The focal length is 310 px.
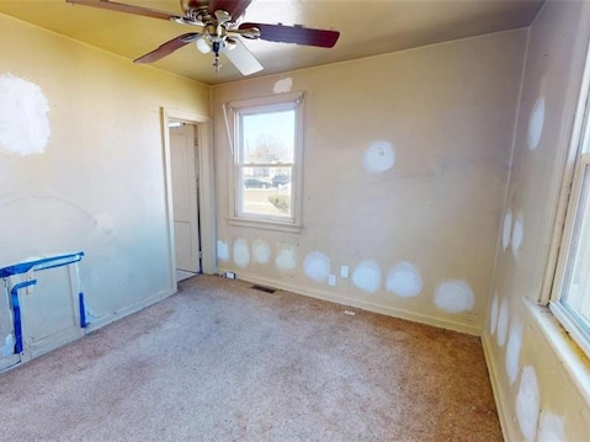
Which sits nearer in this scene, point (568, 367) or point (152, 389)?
point (568, 367)

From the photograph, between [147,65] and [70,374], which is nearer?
[70,374]

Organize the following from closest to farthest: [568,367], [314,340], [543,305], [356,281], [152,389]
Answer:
[568,367], [543,305], [152,389], [314,340], [356,281]

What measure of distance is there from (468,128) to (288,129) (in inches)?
66.5

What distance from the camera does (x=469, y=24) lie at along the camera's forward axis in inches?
90.5

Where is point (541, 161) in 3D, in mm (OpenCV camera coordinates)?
(1306, -317, 1774)

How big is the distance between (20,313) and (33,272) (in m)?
0.30

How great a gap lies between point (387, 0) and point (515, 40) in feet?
3.78

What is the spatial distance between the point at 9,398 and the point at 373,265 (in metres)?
3.00

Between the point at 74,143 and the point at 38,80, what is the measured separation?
48cm

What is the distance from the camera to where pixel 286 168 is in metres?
3.47

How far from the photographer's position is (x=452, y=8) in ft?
6.77

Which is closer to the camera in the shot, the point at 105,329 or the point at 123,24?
the point at 123,24

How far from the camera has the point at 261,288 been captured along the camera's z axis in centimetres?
370

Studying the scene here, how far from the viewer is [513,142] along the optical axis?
2.53 meters

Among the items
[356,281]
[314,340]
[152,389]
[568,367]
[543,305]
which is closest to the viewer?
[568,367]

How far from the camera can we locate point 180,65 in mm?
2929

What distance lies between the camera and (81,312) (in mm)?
2488

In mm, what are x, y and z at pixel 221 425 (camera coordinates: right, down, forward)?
(-425, 1153, 1699)

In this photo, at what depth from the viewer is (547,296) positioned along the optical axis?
1.53 m

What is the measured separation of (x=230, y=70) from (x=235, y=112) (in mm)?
542

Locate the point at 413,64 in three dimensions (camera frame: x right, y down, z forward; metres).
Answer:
(1.00, -1.34, 2.74)

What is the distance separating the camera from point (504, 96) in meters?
2.51
